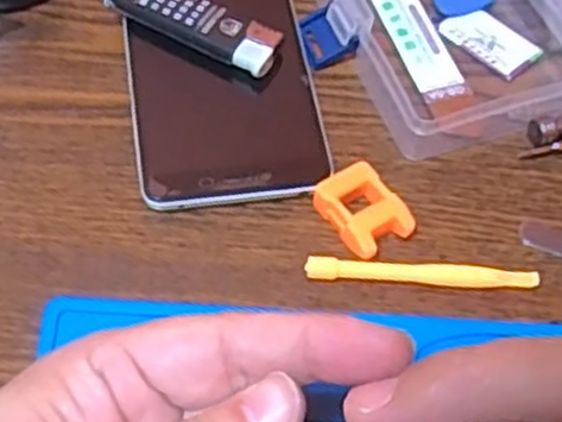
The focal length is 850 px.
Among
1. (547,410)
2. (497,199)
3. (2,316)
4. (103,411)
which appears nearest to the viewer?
(547,410)

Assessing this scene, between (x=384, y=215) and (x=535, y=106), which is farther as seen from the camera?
(x=535, y=106)

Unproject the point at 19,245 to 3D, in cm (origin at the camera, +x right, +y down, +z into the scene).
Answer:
(-10.2, 1.3, 32.4)

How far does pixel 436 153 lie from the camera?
361 mm

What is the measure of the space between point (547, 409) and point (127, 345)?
103mm

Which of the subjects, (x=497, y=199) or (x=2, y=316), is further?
(x=497, y=199)

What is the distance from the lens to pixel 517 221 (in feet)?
1.127

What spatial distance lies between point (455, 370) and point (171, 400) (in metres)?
0.080

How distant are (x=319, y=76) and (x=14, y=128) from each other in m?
0.134

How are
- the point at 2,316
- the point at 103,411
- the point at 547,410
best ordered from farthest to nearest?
1. the point at 2,316
2. the point at 103,411
3. the point at 547,410

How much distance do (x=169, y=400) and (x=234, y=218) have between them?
133 mm

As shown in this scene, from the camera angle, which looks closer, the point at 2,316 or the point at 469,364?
the point at 469,364

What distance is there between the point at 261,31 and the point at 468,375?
23.5 centimetres

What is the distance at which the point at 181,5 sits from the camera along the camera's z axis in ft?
1.218

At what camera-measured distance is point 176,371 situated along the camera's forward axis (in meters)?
0.211

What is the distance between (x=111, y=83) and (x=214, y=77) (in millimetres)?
45

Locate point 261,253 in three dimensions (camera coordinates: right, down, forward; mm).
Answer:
(-8, 17, 330)

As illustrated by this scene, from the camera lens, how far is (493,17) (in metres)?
0.401

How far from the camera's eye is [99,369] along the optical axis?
20.9cm

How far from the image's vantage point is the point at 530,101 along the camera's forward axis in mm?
370

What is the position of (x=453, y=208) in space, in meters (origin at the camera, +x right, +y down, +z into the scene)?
(0.067, -0.001, 0.346)

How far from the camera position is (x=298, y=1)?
40.2 cm

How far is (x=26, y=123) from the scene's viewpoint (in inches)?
14.04
